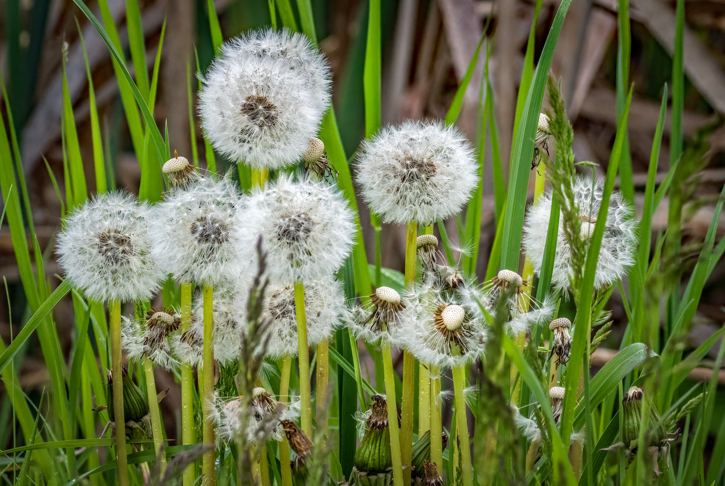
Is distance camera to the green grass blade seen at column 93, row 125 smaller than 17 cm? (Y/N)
N

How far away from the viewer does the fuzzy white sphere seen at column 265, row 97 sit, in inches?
Approx. 11 in

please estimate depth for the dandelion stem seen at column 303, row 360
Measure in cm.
Approx. 25 cm

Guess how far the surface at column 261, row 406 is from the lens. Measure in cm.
Approx. 25 cm

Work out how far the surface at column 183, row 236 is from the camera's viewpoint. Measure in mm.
Approx. 257 mm

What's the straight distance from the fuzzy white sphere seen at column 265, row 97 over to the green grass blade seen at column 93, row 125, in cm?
Approx. 13 cm

